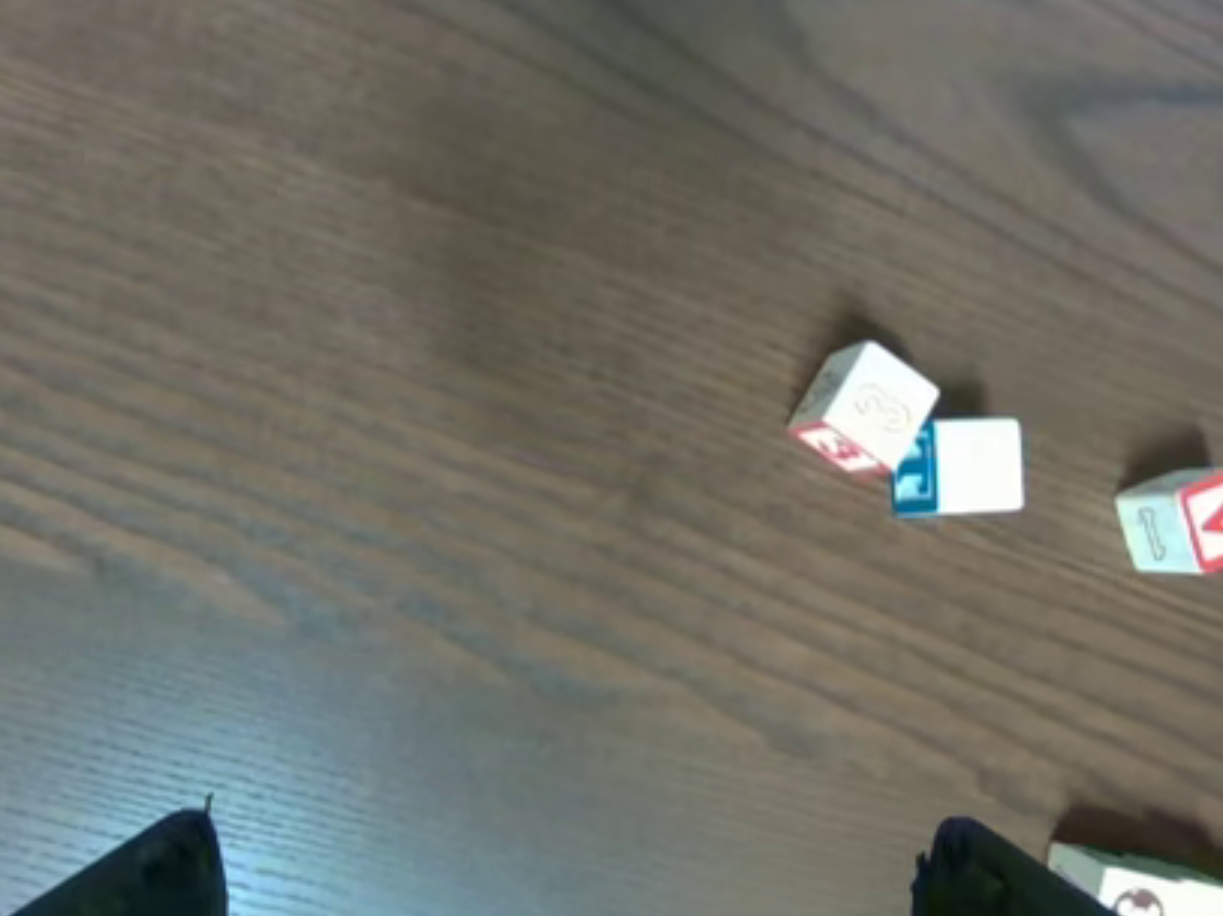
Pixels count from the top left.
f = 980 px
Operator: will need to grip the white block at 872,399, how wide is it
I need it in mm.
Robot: 37
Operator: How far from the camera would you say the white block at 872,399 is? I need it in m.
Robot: 0.307
